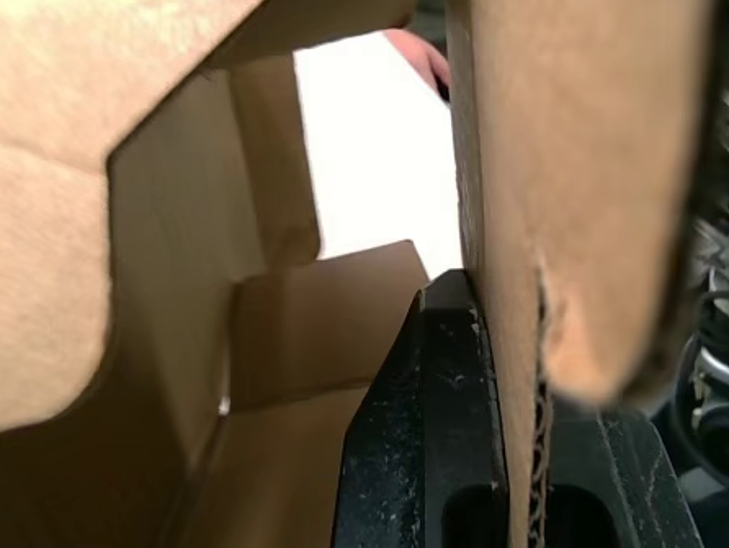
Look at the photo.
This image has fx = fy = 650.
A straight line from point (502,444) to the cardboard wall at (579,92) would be 3.5 cm long.
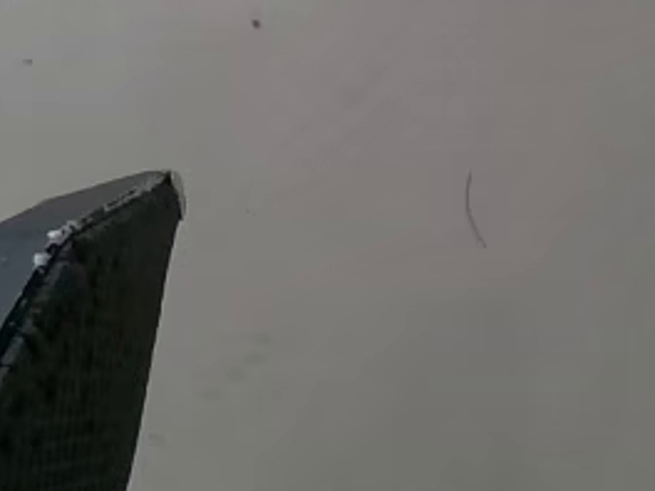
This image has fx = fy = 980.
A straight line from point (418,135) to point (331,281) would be 2.4 cm long.
